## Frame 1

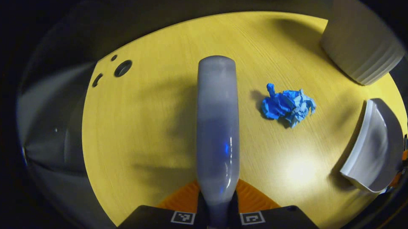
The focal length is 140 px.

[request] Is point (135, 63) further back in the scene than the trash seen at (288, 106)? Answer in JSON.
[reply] {"answer": true}
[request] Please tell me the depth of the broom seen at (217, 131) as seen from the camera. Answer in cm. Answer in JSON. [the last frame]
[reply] {"answer_cm": 9.9}
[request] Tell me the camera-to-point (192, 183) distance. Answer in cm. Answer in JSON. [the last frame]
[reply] {"answer_cm": 11.3}
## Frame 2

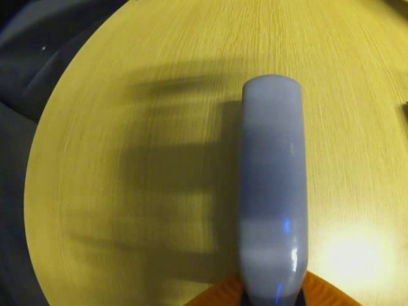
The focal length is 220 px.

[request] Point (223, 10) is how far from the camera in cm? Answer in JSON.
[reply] {"answer_cm": 20.0}
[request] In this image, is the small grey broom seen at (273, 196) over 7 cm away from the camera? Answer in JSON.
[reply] {"answer": true}
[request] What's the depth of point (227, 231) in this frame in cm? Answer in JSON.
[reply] {"answer_cm": 14.9}
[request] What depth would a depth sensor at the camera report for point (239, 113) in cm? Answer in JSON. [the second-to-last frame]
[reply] {"answer_cm": 18.1}
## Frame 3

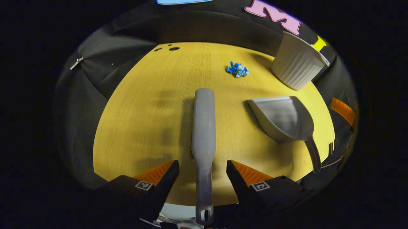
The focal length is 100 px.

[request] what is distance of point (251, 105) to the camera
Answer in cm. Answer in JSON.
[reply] {"answer_cm": 21.7}
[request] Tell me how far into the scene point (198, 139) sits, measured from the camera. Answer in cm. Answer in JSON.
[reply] {"answer_cm": 13.4}
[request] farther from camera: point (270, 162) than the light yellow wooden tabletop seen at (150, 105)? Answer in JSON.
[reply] {"answer": false}
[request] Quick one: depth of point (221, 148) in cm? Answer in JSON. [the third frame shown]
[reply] {"answer_cm": 18.1}
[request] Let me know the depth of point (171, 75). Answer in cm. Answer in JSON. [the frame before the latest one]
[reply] {"answer_cm": 19.1}
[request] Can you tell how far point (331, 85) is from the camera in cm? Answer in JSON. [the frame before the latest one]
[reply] {"answer_cm": 15.8}
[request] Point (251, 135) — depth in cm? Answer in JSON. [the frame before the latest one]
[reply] {"answer_cm": 11.2}
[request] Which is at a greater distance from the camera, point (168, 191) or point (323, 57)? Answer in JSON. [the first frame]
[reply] {"answer": "point (323, 57)"}
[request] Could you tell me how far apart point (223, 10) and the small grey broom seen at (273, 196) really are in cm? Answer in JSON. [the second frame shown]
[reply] {"answer_cm": 23.4}
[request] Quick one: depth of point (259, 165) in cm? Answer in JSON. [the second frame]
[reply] {"answer_cm": 10.4}
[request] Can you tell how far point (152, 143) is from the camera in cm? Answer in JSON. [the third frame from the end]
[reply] {"answer_cm": 18.9}
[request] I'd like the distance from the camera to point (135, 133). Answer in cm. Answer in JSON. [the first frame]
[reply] {"answer_cm": 20.1}
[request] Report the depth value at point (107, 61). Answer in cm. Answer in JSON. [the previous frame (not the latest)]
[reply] {"answer_cm": 21.3}
